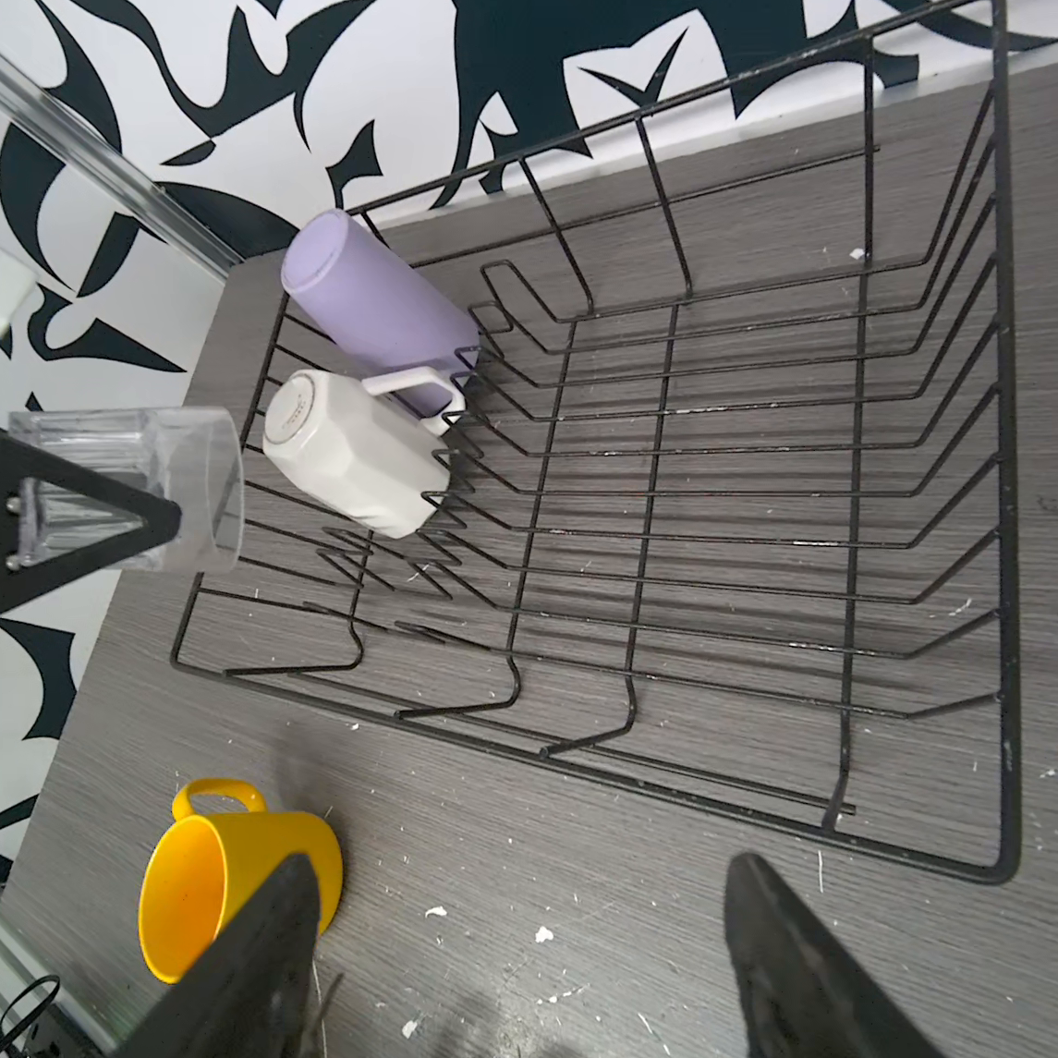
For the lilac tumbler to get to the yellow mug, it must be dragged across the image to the left.
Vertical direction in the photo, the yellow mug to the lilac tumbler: up.
